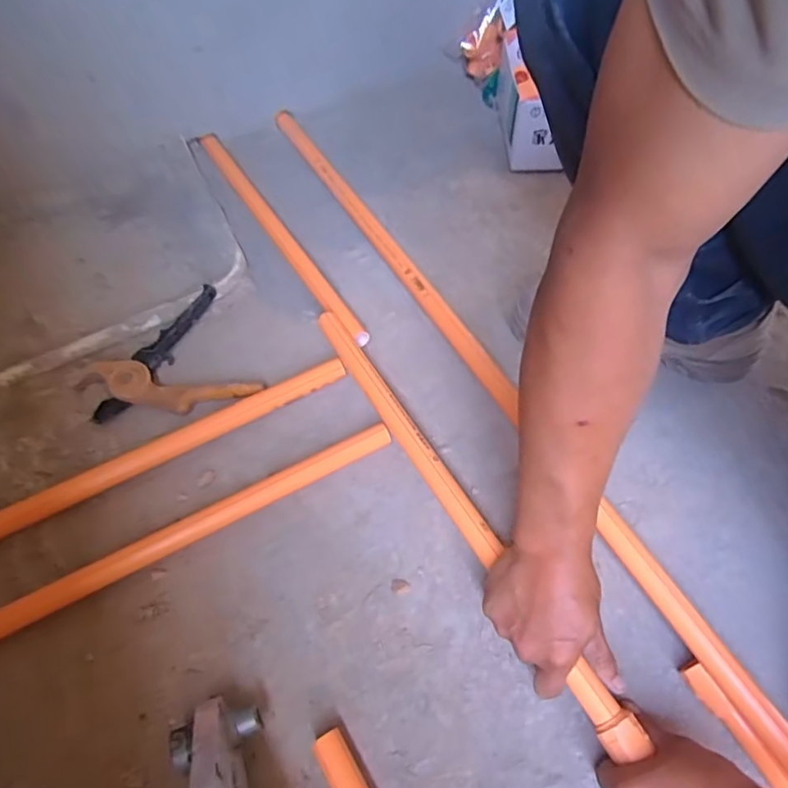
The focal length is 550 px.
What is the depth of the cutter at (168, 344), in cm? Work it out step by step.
Edge pixels: (213, 285), (95, 423)
Real size across the view ≈ 21.0 cm
Size in pixels = √((213 - 95)² + (423 - 285)²) = 182 px
Distance = focal length · real size / size in pixels = 550 · 21.0 / 182 = 63.5 cm
